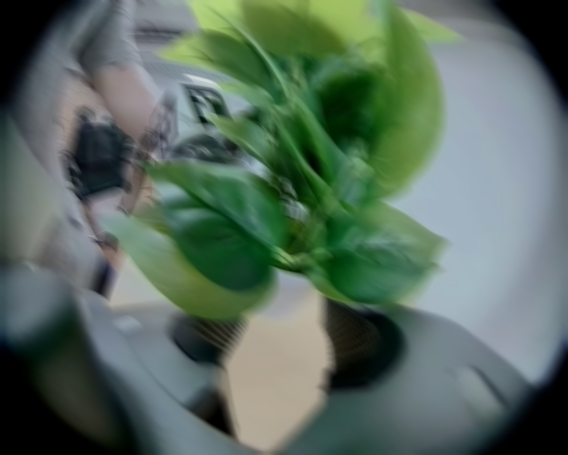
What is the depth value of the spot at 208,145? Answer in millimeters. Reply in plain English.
The estimated depth of the spot at 208,145 from the camera is 120 mm.

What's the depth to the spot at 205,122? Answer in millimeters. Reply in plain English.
The camera's distance to the spot at 205,122 comes out to 102 mm.

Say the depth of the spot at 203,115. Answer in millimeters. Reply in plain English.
From the viewpoint of this photo, the spot at 203,115 is 100 mm away.

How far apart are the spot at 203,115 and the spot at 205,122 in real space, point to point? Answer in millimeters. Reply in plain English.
From the spot at 203,115 to the spot at 205,122 it is 10 mm.

